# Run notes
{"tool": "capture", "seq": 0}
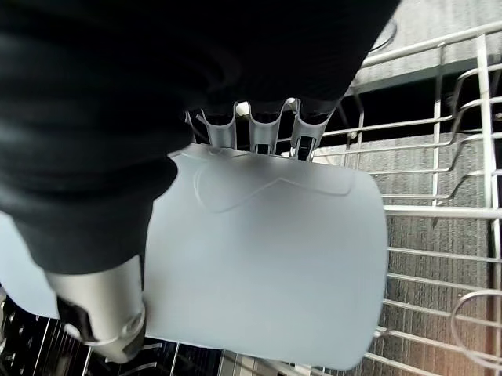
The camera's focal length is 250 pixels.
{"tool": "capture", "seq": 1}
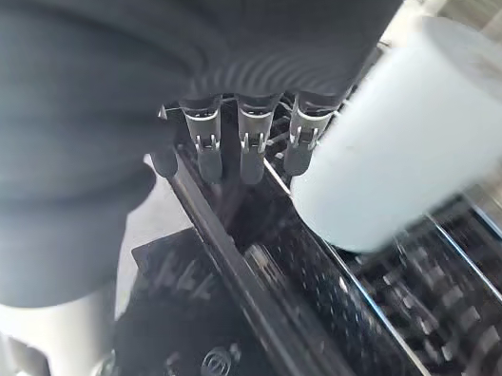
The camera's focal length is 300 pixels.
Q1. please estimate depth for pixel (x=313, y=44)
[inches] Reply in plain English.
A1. Maybe 2.6 in.

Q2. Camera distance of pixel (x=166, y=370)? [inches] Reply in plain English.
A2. Approximately 4.8 in.

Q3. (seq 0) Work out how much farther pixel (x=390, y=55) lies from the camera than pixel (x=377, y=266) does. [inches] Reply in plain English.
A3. 3.9 in more distance.

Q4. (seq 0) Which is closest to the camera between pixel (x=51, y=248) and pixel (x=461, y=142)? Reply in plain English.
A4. It looks like pixel (x=51, y=248) is nearer.

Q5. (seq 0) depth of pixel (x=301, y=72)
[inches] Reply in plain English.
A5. The depth is 2.5 in.

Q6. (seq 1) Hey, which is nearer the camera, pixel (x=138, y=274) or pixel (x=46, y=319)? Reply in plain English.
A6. Pixel (x=46, y=319), it seems.

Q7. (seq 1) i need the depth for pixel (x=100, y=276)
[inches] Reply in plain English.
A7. The camera is 2.3 in from pixel (x=100, y=276).

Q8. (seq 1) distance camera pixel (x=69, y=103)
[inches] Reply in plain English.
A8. That's 1.7 in.

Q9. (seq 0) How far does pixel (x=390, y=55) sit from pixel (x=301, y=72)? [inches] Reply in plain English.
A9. 7.3 in

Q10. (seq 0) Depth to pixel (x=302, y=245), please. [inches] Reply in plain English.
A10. Close to 3.9 in.

